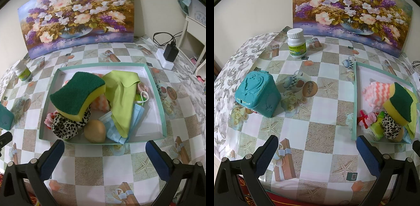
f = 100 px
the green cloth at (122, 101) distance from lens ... 20.0cm
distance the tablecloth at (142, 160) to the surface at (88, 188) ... 13.2cm
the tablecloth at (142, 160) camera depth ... 17.2cm
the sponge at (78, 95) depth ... 16.3cm
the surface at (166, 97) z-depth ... 24.7cm
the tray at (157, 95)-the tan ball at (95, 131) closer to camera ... The tan ball
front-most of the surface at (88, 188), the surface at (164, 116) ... The surface at (88, 188)
